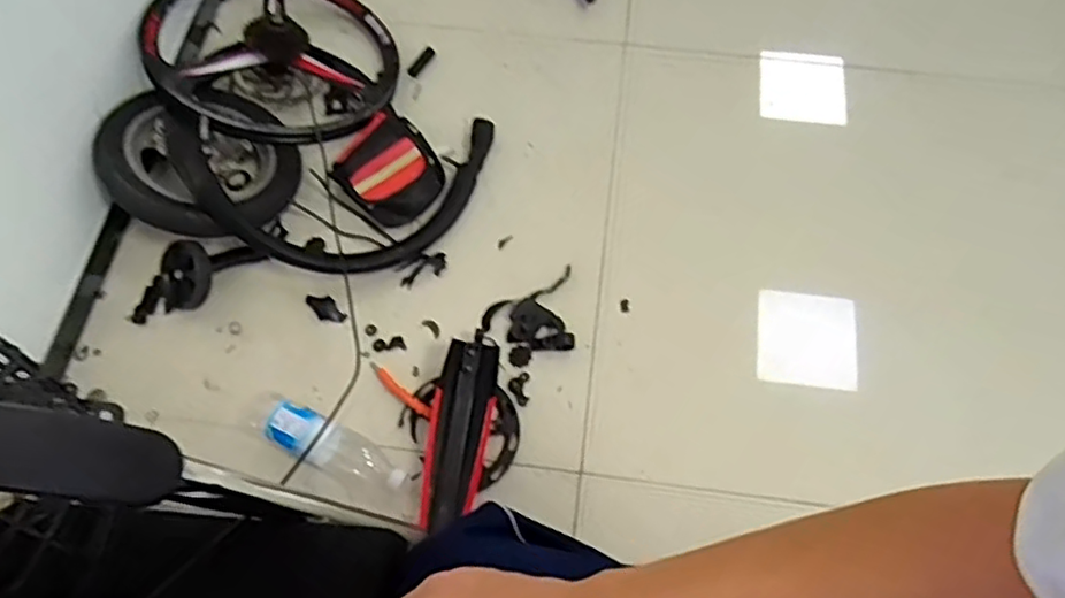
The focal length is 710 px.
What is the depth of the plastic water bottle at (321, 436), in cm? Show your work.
Edges: (255, 408), (403, 483)
True size ≈ 23.3 cm
Size in the image = √((403 − 255)² + (483 − 408)²) = 166 px
Depth = focal length × true size ÷ size in the image = 710 × 23.3 ÷ 166 = 99.7 cm
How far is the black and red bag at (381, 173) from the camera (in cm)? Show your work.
Edges: (355, 137), (430, 206)
True size ≈ 17.0 cm
Size in the image = √((430 − 355)² + (206 − 137)²) = 102 px
Depth = focal length × true size ÷ size in the image = 710 × 17.0 ÷ 102 = 118.3 cm
